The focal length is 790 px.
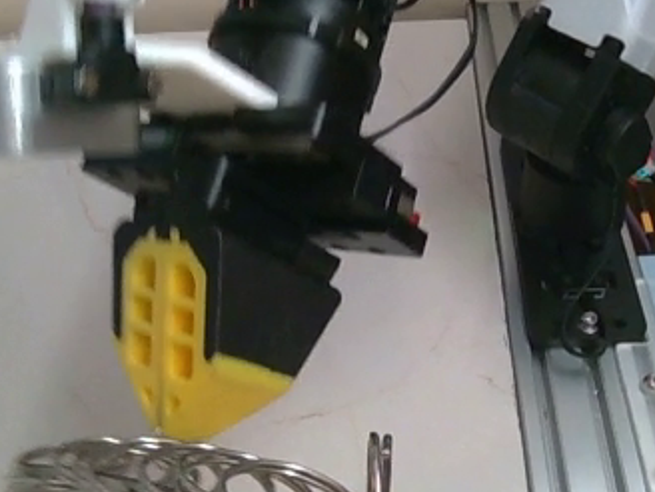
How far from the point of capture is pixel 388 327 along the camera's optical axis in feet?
1.598

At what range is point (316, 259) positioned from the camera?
0.256m

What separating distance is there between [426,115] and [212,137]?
428 millimetres

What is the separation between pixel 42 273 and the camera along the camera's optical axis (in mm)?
552

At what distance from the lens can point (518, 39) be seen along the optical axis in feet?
1.440

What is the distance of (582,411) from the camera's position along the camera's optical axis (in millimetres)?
433

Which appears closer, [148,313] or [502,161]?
[148,313]

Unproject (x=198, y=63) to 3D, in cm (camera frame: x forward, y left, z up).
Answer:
(21.2, 3.4, 4.9)

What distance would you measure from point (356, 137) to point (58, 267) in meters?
0.384

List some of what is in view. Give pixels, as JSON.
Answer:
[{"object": "keyring", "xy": [376, 467]}]

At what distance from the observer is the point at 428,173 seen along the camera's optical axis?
0.586 m

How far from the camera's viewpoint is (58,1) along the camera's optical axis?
181 mm

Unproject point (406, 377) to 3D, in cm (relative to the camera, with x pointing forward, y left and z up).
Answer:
(46.0, -4.7, -7.7)

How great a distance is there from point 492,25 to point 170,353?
576 millimetres

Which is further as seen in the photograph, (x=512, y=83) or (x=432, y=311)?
(x=432, y=311)

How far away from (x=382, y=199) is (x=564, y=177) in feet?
0.815

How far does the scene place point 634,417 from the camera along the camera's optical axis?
0.425 metres
